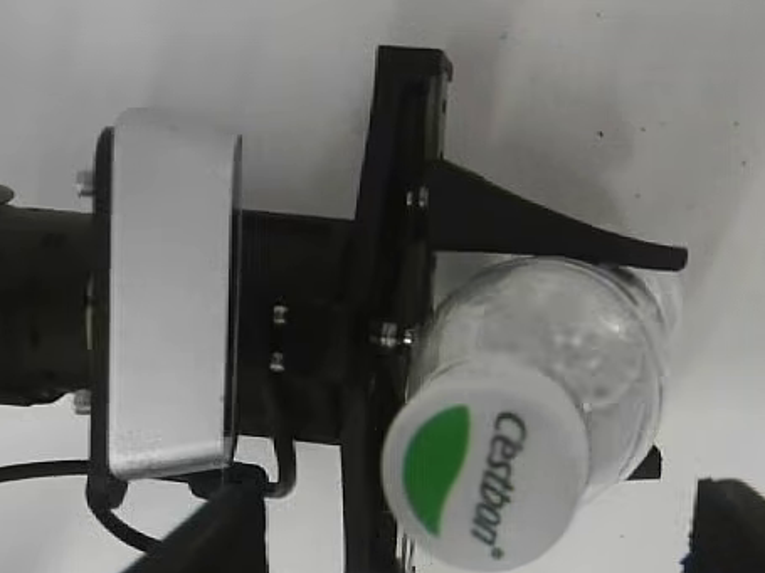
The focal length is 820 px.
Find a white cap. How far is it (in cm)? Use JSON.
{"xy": [486, 452], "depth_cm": 12.2}
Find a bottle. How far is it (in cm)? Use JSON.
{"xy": [530, 454], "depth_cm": 12.1}
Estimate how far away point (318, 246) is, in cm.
21.3
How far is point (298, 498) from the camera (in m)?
0.33
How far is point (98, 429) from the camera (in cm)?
16.1
